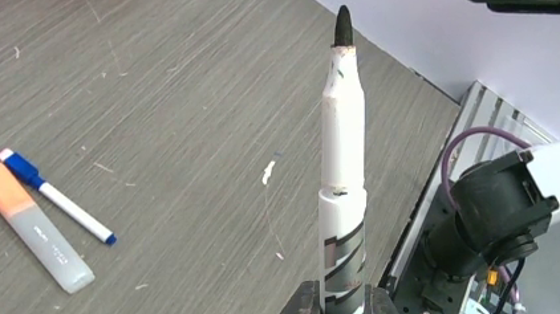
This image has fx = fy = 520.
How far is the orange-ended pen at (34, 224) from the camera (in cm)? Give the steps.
Physical size ~ 2.3 cm
Edge pixels: (20, 237), (45, 216)
Size in pixels = sqrt((45 - 20)**2 + (237 - 216)**2) = 33 px
Depth = focal length * physical size / size in pixels = 520 * 2.3 / 33 = 36.2 cm
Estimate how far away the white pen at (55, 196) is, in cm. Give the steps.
Physical size ~ 11.0 cm
Edge pixels: (2, 152), (112, 244)
Size in pixels = sqrt((112 - 2)**2 + (244 - 152)**2) = 143 px
Depth = focal length * physical size / size in pixels = 520 * 11.0 / 143 = 40.0 cm
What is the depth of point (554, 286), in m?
0.62
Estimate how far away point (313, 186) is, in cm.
53.7
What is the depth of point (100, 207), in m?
0.43
